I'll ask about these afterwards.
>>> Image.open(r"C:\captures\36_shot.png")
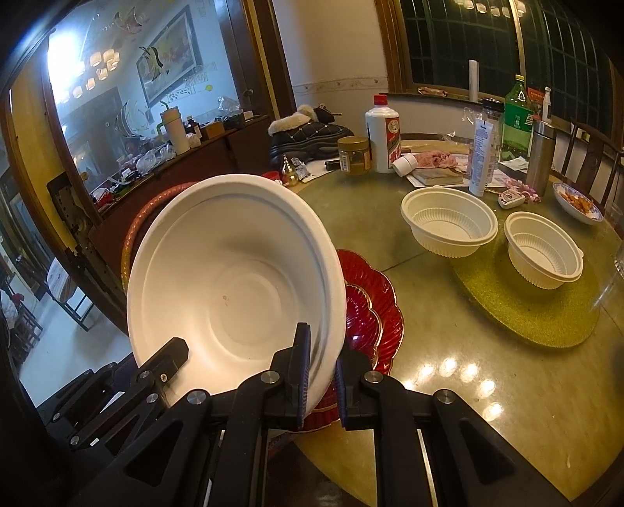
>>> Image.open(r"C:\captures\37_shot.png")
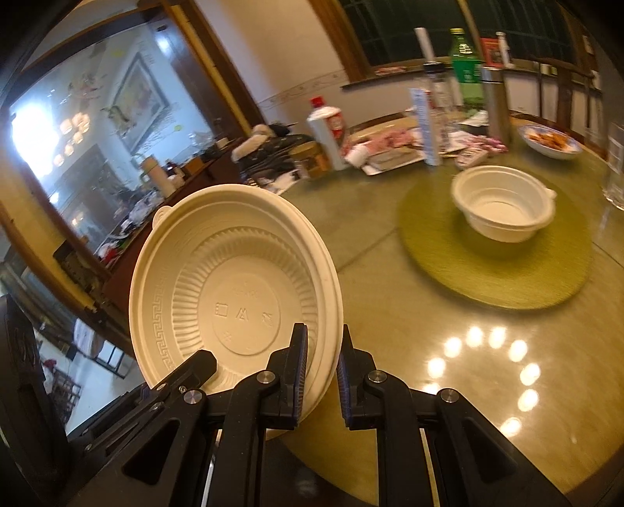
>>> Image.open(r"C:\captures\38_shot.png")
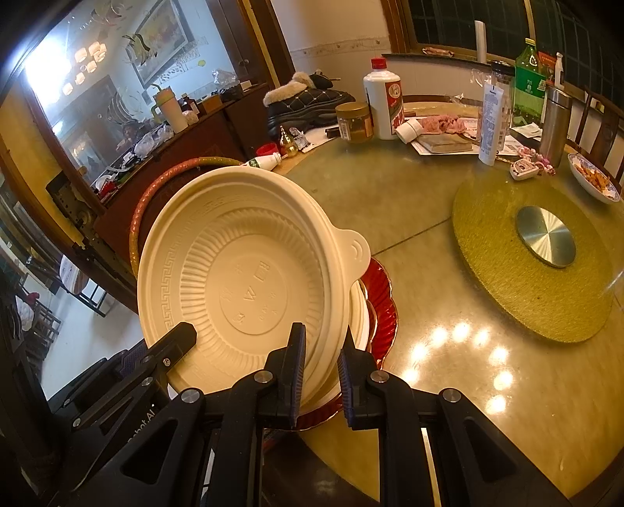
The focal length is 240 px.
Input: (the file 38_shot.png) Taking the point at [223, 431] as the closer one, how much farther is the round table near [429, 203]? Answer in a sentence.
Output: From the viewpoint, the round table near [429, 203] is farther than the point at [223, 431] by approximately 29.4 cm.
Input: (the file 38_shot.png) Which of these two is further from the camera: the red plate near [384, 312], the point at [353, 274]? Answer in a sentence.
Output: Between the red plate near [384, 312] and the point at [353, 274], the greater distance from the camera belongs to the red plate near [384, 312].
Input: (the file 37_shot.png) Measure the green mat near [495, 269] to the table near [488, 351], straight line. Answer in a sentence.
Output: The 3D distance between the green mat near [495, 269] and the table near [488, 351] comes to 9.9 cm.
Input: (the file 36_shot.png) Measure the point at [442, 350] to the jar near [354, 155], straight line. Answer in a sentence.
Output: Measured point to point, the point at [442, 350] and the jar near [354, 155] are 42.5 cm apart.
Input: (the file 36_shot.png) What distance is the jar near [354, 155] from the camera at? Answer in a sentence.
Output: The jar near [354, 155] is at a depth of 48.3 cm.
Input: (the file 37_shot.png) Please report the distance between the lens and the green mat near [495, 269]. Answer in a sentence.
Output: Seen from the camera, the green mat near [495, 269] lies at a depth of 23.1 cm.
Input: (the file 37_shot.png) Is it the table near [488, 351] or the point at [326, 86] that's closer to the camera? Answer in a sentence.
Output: Out of the table near [488, 351] and the point at [326, 86], closest to the camera is the table near [488, 351].
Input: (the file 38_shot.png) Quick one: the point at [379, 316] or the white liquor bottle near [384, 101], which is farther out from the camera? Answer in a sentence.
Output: Seen from the camera, of the white liquor bottle near [384, 101] and the point at [379, 316] the further one is the white liquor bottle near [384, 101].
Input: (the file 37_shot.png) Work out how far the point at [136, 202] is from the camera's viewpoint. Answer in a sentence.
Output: The depth at the point at [136, 202] is 103.8 cm.
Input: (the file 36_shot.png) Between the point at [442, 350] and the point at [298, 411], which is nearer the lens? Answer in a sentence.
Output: Of the point at [298, 411] and the point at [442, 350], nearest the camera position is the point at [298, 411].
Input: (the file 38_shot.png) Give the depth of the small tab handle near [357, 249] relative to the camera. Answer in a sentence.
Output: The camera is separated from the small tab handle near [357, 249] by 11.0 cm.
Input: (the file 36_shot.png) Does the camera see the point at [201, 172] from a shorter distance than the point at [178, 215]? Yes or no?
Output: no
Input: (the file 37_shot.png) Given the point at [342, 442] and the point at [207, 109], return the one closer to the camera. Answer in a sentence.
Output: Between the point at [207, 109] and the point at [342, 442], the nearer to the camera turns out to be the point at [342, 442].
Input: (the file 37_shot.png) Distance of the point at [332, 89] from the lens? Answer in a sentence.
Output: The distance from the camera to the point at [332, 89] is 138.2 cm.
